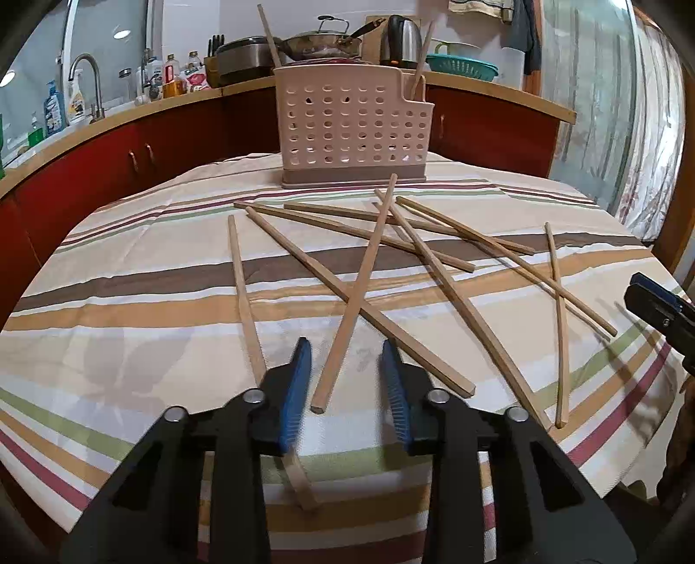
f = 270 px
For the pink perforated utensil holder at x=353, y=130 versus the striped tablecloth at x=130, y=313, the deeper object is the pink perforated utensil holder.
For the spot at x=493, y=227 versus the spot at x=289, y=486, the deeper object is the spot at x=493, y=227.
For the spot at x=319, y=280 versus the spot at x=440, y=341, the deeper object is the spot at x=319, y=280.
For the spot at x=554, y=155 versus the spot at x=552, y=185, the deeper object is the spot at x=554, y=155.
